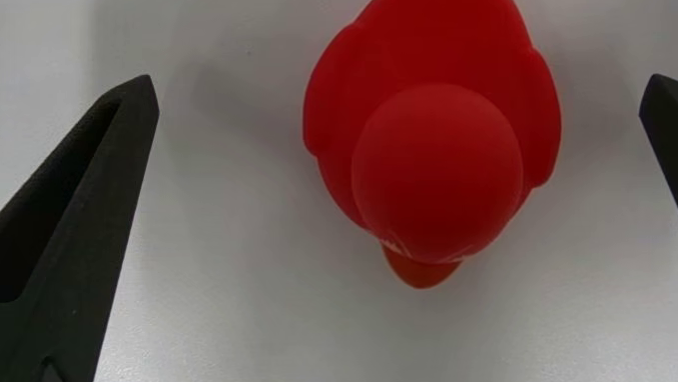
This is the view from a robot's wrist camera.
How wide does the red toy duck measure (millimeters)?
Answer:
46
